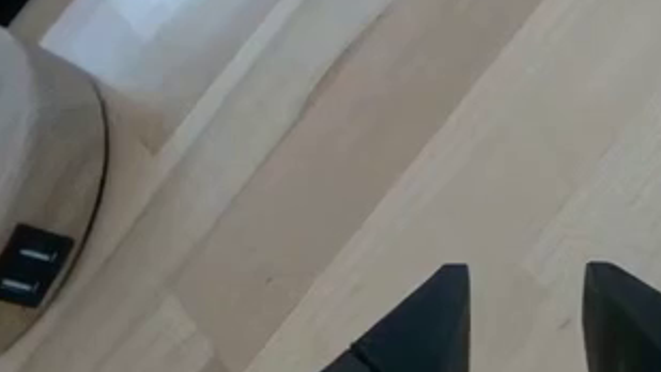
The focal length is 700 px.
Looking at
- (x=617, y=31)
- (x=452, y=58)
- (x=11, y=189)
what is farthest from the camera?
(x=11, y=189)

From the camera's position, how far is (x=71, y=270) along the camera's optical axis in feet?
0.914

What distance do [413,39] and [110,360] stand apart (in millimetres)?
150

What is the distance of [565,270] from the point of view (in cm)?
17.2

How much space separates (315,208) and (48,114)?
0.382ft

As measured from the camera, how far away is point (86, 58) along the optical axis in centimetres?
31.9

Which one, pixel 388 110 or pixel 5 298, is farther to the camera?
pixel 5 298

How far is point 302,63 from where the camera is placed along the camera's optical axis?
0.816ft

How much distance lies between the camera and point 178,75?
0.928ft

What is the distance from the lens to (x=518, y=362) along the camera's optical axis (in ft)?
0.564

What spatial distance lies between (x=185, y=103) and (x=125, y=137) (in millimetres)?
30

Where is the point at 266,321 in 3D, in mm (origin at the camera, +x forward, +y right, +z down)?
(220, -19, 42)

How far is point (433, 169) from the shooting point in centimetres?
20.4

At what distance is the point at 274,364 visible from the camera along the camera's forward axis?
213 mm

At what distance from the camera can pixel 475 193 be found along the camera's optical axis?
0.194 metres

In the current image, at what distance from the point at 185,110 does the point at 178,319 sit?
0.080m

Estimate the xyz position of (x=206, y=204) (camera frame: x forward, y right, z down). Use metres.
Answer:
(0.252, -0.042, 0.006)

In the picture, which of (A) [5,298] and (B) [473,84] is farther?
(A) [5,298]

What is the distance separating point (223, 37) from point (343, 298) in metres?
0.123

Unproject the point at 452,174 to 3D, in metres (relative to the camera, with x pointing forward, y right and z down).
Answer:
(0.201, 0.036, -0.003)

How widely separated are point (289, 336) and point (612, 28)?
0.430ft

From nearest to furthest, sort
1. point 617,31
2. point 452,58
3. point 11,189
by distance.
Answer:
point 617,31 → point 452,58 → point 11,189

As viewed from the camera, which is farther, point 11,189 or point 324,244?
point 11,189
